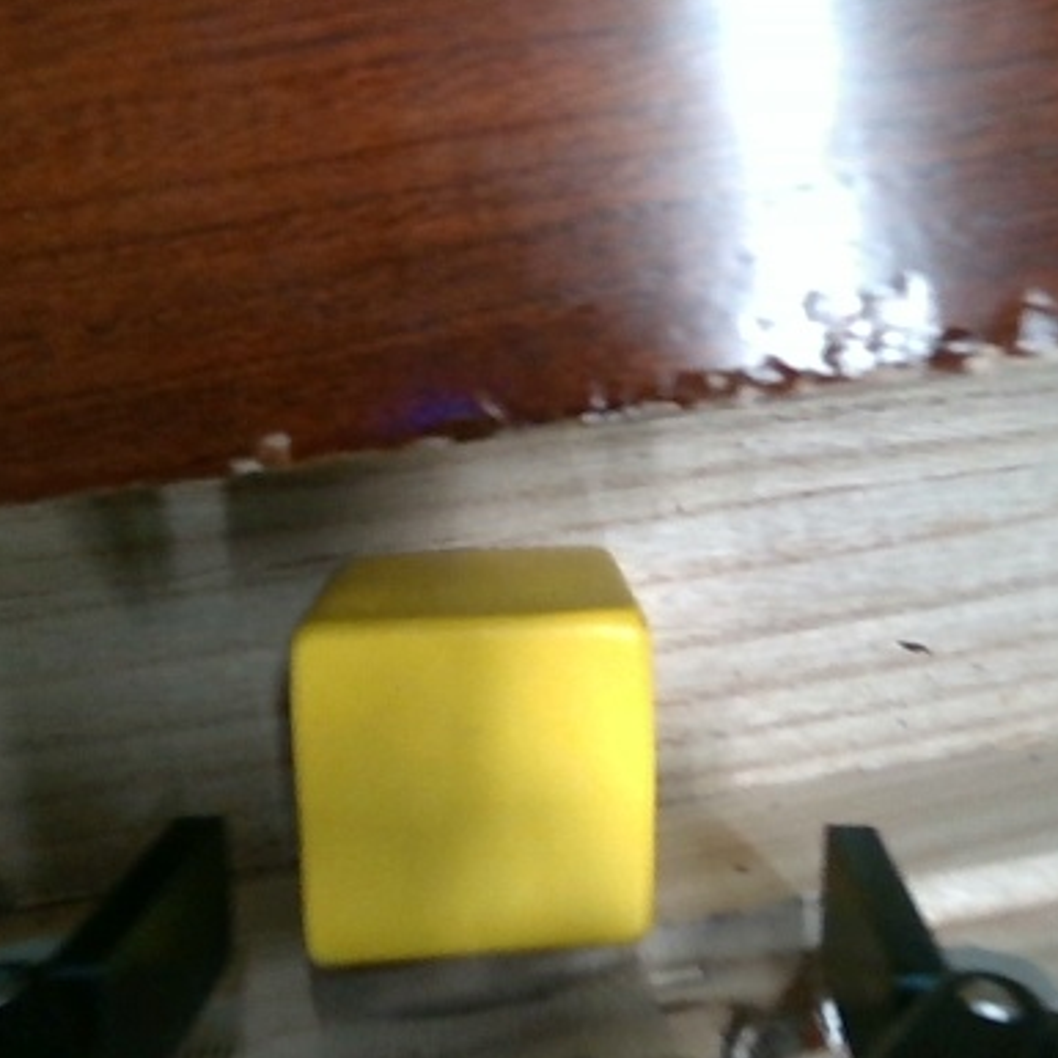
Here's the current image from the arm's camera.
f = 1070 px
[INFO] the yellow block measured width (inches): 2.0
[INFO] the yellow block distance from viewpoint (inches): 6.0
